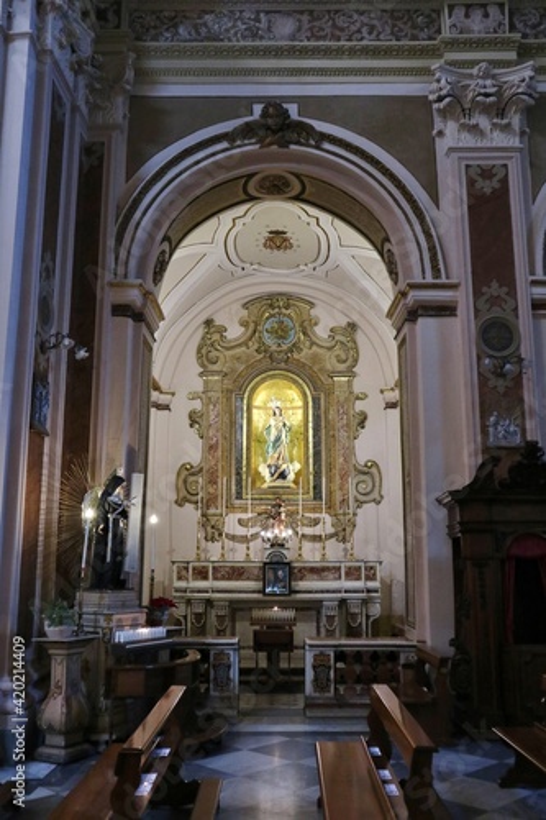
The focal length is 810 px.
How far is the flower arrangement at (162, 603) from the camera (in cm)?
836.3
